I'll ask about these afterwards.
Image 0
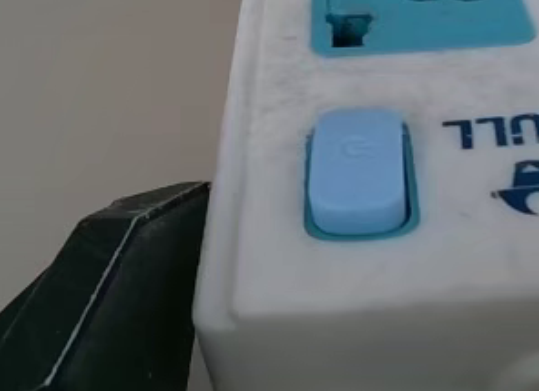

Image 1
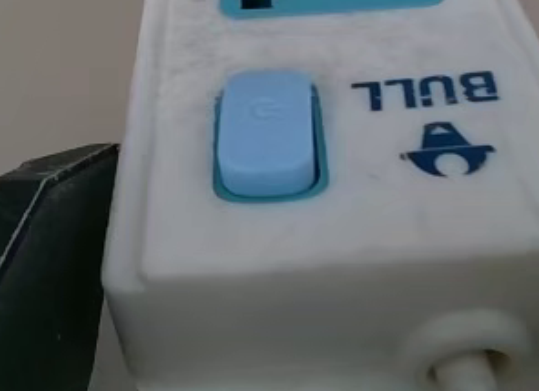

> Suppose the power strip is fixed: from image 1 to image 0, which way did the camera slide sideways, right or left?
left
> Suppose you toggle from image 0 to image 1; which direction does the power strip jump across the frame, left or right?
left
